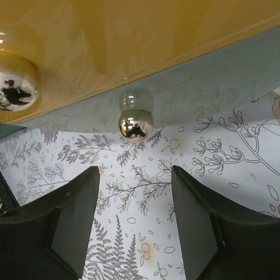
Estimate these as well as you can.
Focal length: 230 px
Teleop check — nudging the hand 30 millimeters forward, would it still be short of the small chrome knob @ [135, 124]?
No
